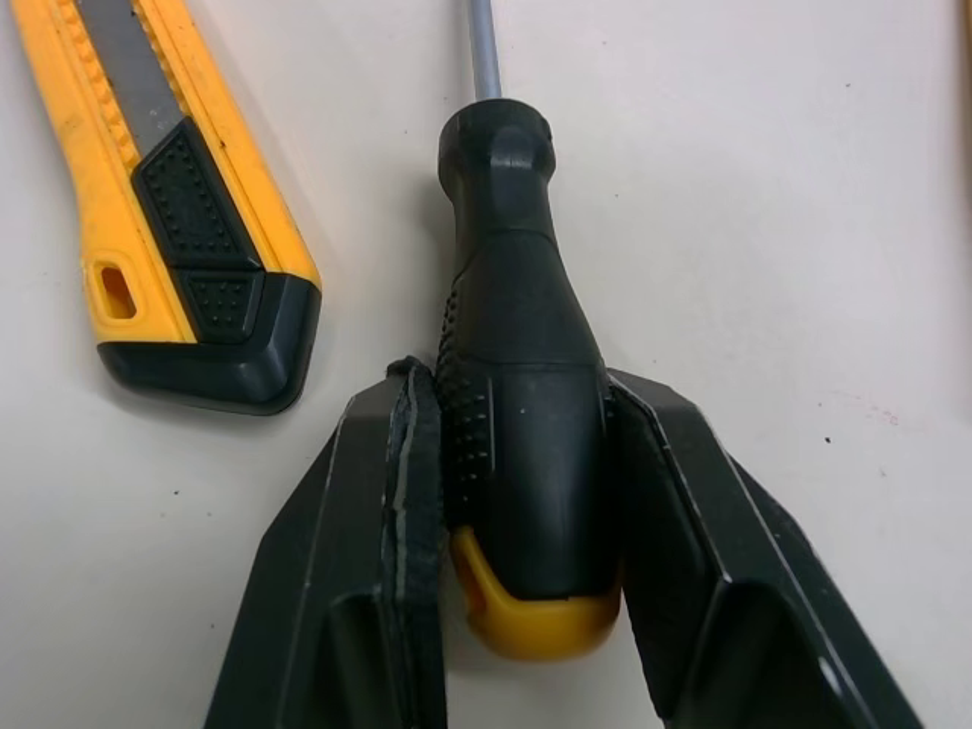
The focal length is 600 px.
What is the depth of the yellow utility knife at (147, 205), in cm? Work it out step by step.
Physical size ~ 3.2 cm
Endpoints: (81, 222), (269, 175)
Size in pixels = sqrt((269 - 81)**2 + (222 - 175)**2) = 194 px
Depth = focal length * physical size / size in pixels = 600 * 3.2 / 194 = 9.9 cm
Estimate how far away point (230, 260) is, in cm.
9.6
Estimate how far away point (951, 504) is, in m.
0.106
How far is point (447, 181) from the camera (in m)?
0.105
